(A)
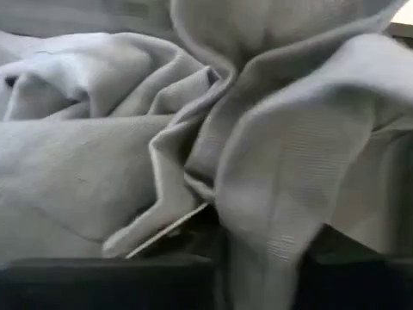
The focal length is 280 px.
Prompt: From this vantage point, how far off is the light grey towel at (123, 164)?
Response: 102 mm.

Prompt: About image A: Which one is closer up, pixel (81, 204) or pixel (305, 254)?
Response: Pixel (305, 254).

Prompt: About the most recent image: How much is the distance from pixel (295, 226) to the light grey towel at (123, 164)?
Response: 63 mm.

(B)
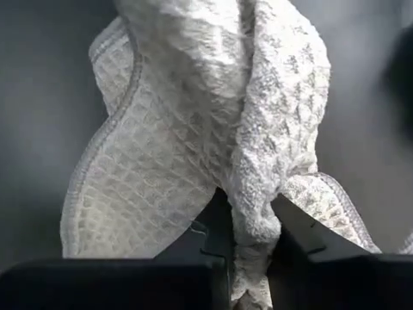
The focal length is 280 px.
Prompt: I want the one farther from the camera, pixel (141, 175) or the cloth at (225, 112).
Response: Pixel (141, 175).

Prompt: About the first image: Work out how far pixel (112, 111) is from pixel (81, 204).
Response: 39 mm.

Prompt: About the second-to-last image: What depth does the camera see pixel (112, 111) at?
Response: 117 mm.

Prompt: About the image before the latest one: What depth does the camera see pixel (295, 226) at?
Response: 70 mm.

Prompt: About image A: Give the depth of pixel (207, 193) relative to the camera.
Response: 87 mm.

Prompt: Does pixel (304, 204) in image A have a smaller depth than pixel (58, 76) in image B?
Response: Yes.

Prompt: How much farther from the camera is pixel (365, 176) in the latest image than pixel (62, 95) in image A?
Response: 121 mm.

